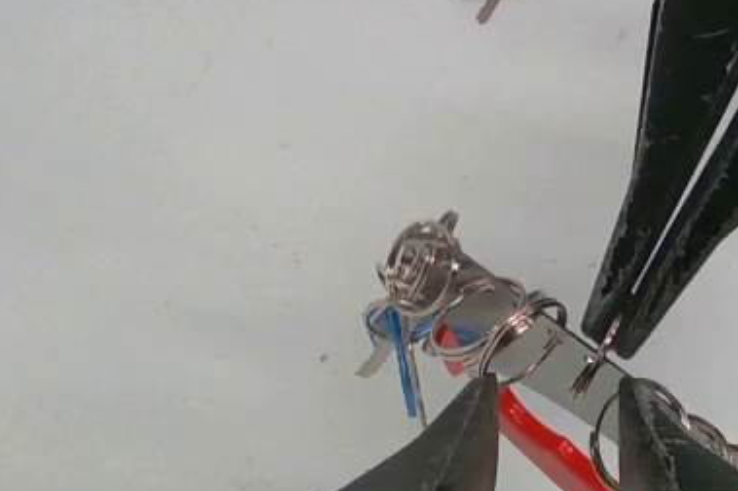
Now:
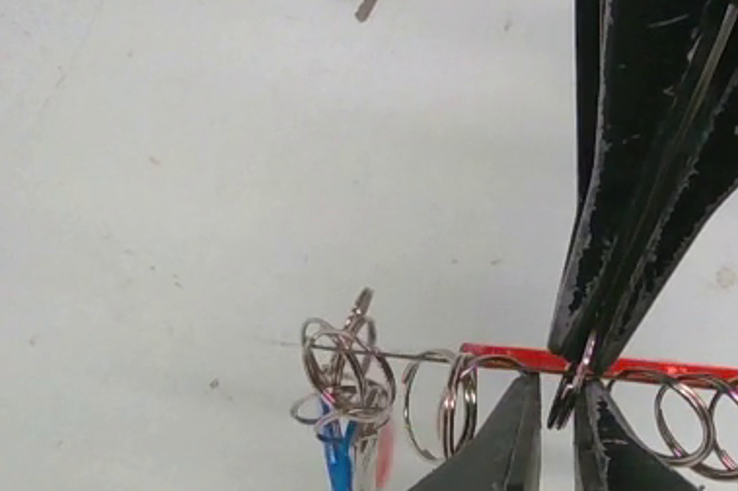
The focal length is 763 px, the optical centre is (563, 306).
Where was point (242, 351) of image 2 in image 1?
[350, 329]
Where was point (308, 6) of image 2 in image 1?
[433, 6]
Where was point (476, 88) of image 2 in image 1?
[585, 94]
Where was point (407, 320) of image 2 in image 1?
hidden
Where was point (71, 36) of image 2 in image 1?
[218, 24]
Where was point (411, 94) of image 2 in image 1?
[524, 96]
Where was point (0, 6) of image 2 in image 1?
out of view
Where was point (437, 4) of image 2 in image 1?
[554, 10]
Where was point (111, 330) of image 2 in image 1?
[236, 299]
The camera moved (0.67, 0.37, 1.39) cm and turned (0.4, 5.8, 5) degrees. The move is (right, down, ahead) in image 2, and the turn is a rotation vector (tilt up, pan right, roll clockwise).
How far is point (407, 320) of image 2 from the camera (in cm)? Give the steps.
Match in image 1: hidden, so can't triangulate
Depth ≈ 37.2 cm
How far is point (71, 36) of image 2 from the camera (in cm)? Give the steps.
Match in image 1: (218, 24)
Lens distortion: too large to triangulate
Depth ≈ 42.7 cm
